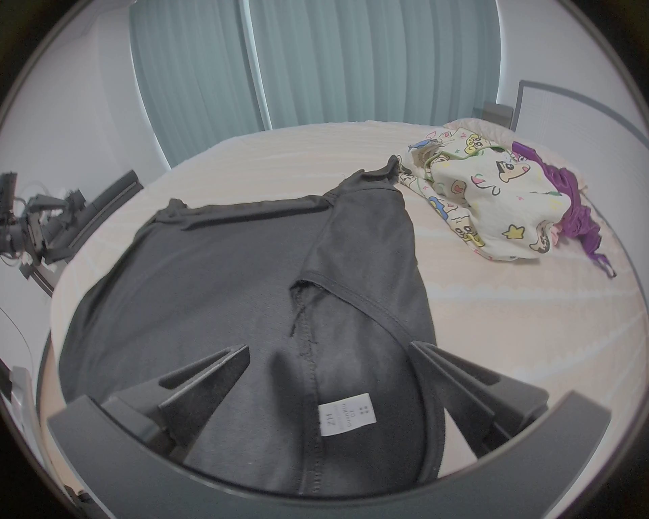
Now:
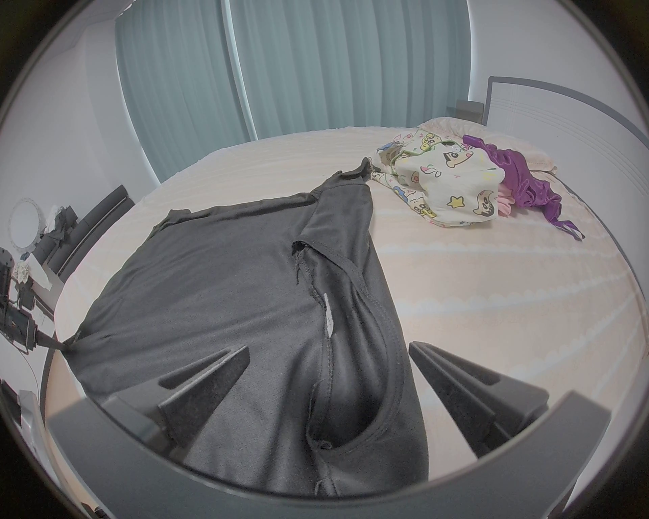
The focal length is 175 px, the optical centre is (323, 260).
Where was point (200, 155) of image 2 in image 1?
[213, 143]
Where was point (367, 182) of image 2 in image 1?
[396, 187]
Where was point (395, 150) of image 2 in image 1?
[431, 150]
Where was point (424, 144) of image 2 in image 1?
[469, 146]
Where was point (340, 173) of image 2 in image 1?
[361, 173]
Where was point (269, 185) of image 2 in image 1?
[276, 181]
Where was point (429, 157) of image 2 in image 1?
[476, 164]
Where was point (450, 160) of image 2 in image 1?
[504, 172]
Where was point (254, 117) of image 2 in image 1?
[270, 107]
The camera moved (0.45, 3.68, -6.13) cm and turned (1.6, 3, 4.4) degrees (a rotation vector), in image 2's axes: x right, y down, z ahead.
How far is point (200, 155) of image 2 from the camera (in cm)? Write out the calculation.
Same point in image 1: (213, 143)
Lens distortion: too large to triangulate
Depth by eye ~ 141.5 cm
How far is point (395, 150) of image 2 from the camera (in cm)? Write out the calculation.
Same point in image 1: (431, 150)
Lens distortion: too large to triangulate
Depth by eye ~ 29.5 cm
